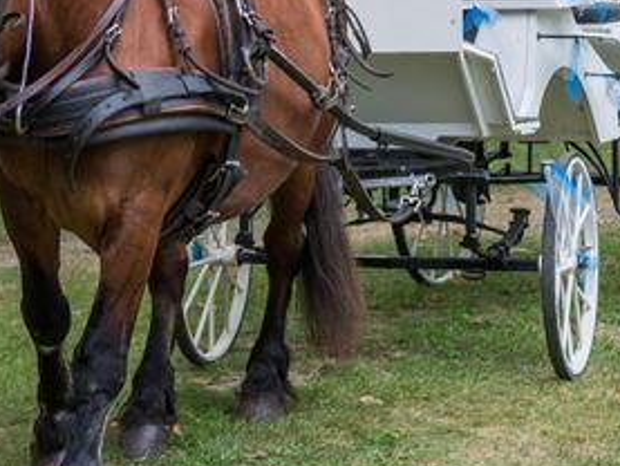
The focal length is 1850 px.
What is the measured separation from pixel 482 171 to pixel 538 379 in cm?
96

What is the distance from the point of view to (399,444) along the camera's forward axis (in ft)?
22.0

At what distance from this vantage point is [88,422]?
5.58m

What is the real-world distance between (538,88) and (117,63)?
2.81m

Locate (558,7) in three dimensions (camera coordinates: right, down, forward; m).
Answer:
(1.04, -0.95, 7.70)

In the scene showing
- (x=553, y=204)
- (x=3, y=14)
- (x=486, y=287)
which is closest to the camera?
(x=3, y=14)

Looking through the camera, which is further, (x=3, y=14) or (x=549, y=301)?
(x=549, y=301)

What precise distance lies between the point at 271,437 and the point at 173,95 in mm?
1713

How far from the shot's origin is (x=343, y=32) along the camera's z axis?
6992 millimetres

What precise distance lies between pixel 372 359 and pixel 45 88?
126 inches

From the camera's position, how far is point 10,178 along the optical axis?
5747 mm

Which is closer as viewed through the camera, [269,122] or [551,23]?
[269,122]

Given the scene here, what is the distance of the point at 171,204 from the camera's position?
5919 millimetres

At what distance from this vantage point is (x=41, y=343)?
6.24m

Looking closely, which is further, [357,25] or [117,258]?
[357,25]

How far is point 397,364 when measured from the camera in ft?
26.6

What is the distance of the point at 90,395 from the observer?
559 centimetres

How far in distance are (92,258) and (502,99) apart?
476 cm

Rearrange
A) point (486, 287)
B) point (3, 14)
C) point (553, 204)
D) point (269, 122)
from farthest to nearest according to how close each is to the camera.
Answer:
point (486, 287) → point (553, 204) → point (269, 122) → point (3, 14)

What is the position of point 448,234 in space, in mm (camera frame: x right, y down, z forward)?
(797, 7, 10618)

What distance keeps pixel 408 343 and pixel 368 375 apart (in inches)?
29.9

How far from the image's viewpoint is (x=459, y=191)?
9245mm

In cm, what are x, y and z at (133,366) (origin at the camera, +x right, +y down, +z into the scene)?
(-76, 58, 815)
